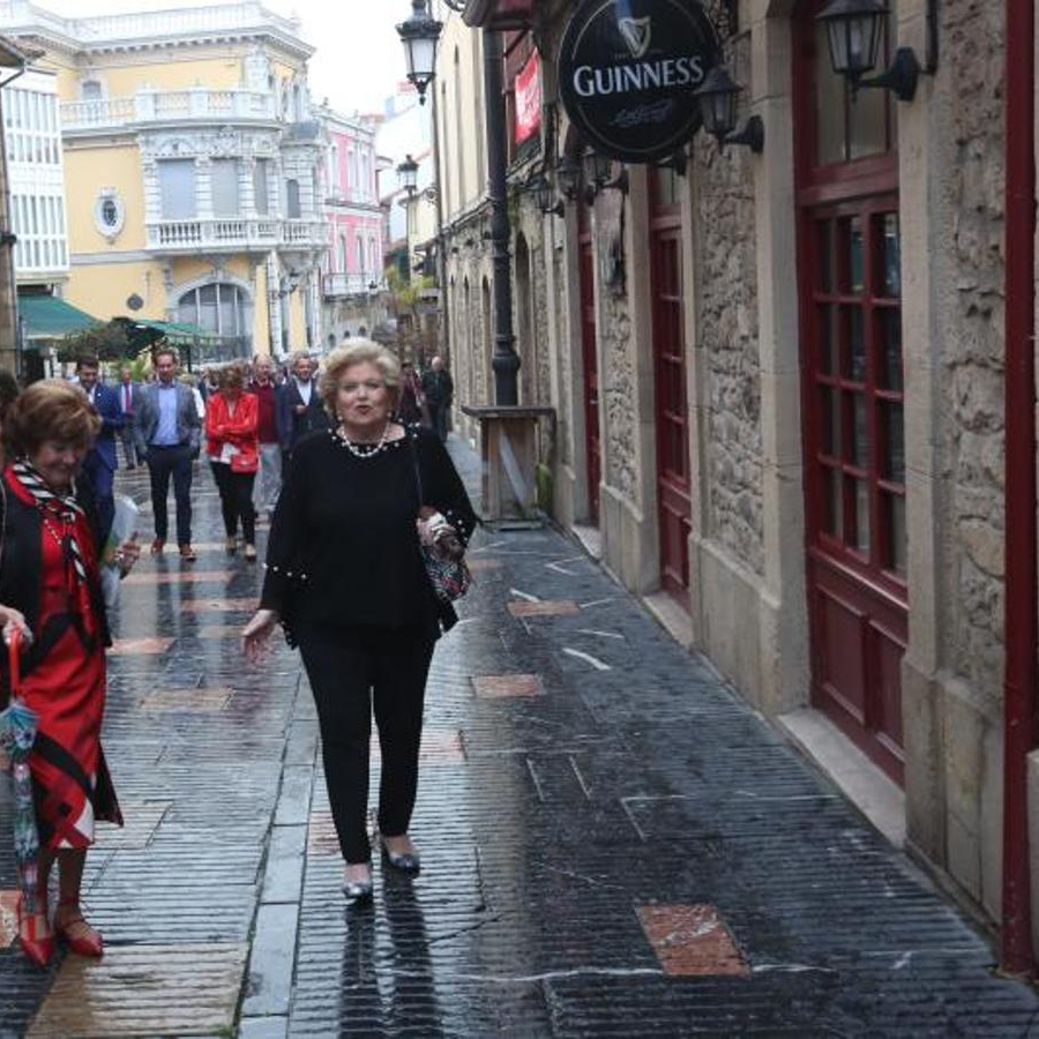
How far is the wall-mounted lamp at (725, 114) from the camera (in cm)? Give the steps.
Endpoints: (707, 73), (760, 152)
True span ≈ 40.6 cm
Span in the image = √((760 - 707)² + (152 - 73)²) = 95 px
Focal length ≈ 1810 px
Depth = focal length × true span / span in the image = 1810 × 40.6 / 95 = 773.5 cm
